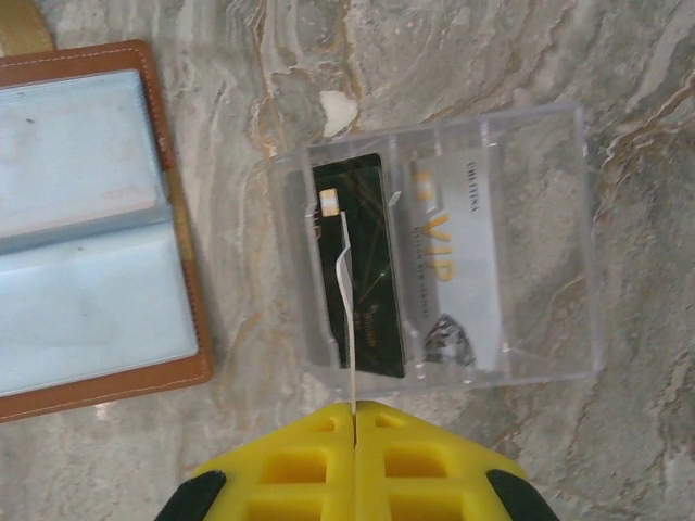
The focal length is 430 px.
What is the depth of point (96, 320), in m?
0.190
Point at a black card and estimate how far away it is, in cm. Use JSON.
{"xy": [358, 271], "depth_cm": 17.6}
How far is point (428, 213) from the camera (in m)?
0.173
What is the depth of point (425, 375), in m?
0.178
